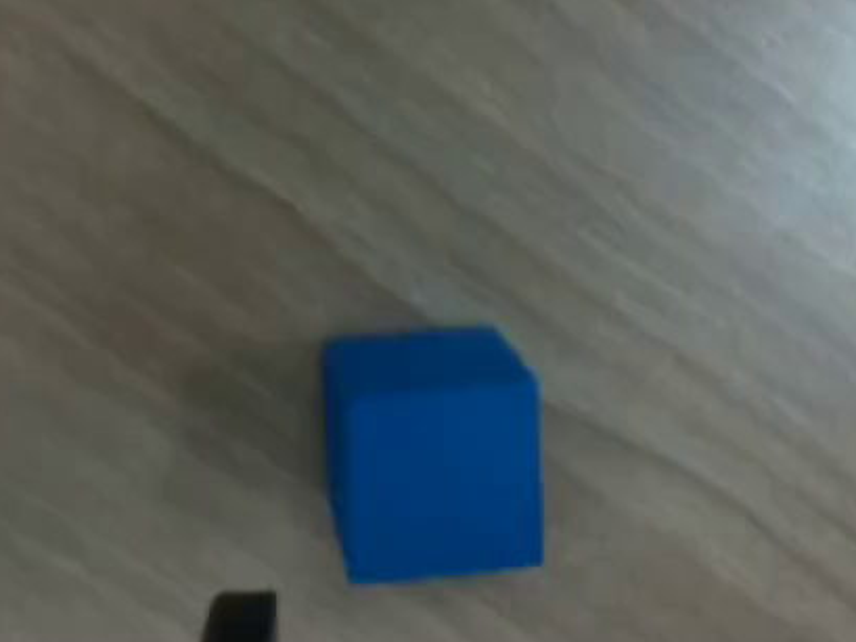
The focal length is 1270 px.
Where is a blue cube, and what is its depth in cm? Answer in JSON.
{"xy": [430, 410], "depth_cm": 16.0}
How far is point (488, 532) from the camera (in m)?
0.163
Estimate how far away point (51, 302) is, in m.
0.177
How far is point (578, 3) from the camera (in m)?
0.181
